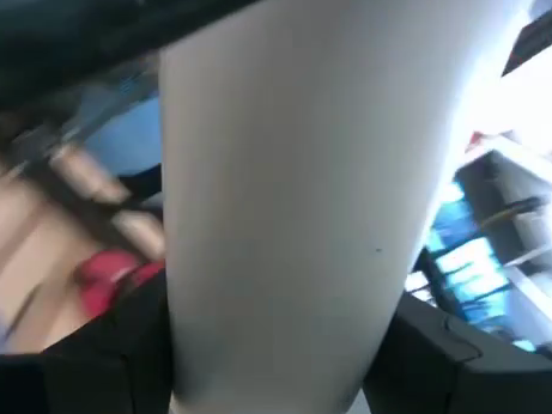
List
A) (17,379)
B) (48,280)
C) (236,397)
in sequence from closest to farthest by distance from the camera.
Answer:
(17,379), (236,397), (48,280)

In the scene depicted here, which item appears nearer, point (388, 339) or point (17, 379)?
point (17, 379)

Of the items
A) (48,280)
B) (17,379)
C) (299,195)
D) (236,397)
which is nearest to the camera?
(17,379)

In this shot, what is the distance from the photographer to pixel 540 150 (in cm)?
316.6

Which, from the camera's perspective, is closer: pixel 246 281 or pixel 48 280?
pixel 246 281

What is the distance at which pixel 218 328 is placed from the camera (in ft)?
0.228

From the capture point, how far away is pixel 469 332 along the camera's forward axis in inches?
2.87

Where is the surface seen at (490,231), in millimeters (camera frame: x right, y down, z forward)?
(2552, 296, 4896)

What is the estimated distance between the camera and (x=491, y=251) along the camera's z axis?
4.894 metres

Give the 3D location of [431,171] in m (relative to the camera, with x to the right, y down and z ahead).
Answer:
(0.022, -0.005, 0.059)

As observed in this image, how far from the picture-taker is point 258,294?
0.064m

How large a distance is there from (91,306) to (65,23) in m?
0.563

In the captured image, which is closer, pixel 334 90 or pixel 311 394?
pixel 334 90

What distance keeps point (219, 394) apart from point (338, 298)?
34 millimetres

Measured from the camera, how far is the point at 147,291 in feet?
0.269

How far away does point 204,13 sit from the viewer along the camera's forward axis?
4.3 cm

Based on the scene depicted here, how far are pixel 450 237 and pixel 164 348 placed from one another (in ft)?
17.930

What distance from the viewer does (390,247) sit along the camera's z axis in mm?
63

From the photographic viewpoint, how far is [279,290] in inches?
2.49

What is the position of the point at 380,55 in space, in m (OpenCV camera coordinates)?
(0.012, -0.018, 0.047)

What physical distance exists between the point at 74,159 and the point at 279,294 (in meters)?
0.755

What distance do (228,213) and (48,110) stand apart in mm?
575

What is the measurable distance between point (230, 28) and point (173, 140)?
0.020m
